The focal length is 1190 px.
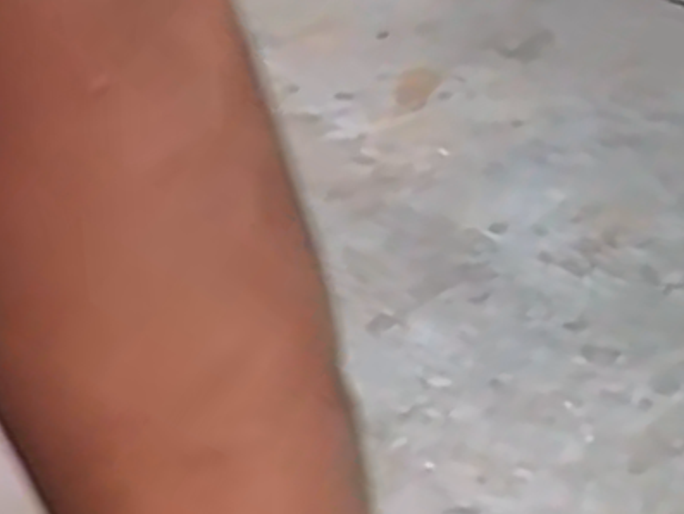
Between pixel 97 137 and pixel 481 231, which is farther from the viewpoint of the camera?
pixel 481 231

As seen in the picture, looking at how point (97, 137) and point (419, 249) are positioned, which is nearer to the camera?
point (97, 137)

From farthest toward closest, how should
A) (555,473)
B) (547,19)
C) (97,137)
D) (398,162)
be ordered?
(547,19)
(398,162)
(555,473)
(97,137)

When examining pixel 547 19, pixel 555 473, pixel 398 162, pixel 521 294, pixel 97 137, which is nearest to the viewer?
pixel 97 137

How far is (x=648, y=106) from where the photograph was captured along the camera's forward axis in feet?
2.387

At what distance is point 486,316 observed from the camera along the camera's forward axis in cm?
57.5

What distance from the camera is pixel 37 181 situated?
0.211 metres

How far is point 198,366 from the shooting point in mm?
211

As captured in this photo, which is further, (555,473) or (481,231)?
(481,231)

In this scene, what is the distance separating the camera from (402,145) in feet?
2.334

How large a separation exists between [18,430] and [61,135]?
0.202 ft

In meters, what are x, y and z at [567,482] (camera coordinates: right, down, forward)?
(0.092, 0.092, 0.483)

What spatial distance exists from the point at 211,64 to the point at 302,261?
0.131 ft

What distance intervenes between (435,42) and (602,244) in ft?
0.914

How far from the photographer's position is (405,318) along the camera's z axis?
1.897ft

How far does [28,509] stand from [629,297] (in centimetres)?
29.3

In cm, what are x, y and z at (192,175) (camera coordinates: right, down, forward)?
(-2.6, -1.4, 20.7)

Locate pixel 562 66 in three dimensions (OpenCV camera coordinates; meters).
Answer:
(0.148, -0.128, 0.789)

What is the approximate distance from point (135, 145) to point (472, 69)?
618mm

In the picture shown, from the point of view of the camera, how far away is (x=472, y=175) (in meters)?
0.693

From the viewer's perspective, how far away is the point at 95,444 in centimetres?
21.5

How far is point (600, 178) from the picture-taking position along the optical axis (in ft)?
2.184

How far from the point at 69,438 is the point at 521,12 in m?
0.688
